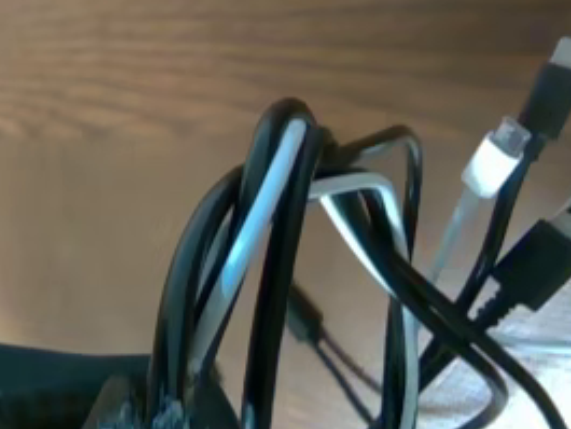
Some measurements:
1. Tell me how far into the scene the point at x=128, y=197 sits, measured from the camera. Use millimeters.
462 mm
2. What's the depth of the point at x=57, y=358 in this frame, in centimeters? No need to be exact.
18 cm
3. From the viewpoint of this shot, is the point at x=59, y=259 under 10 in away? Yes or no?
no
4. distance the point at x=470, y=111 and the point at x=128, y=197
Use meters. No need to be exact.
0.23 m
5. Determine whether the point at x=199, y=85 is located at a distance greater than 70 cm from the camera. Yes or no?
no
